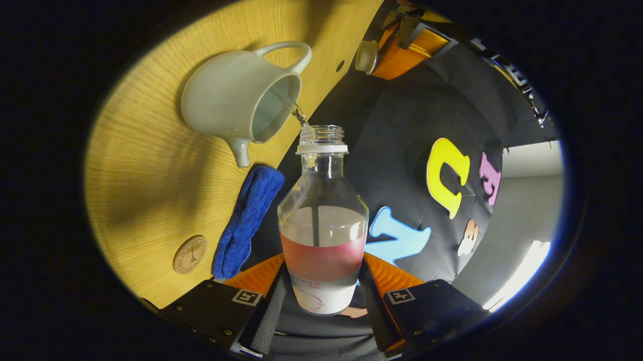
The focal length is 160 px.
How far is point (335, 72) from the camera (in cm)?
40.1
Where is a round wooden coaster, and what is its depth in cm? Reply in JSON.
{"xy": [195, 244], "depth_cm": 20.4}
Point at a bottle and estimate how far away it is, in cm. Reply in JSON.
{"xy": [322, 209], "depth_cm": 7.9}
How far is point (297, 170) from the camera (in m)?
0.469
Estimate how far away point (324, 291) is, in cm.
8.7
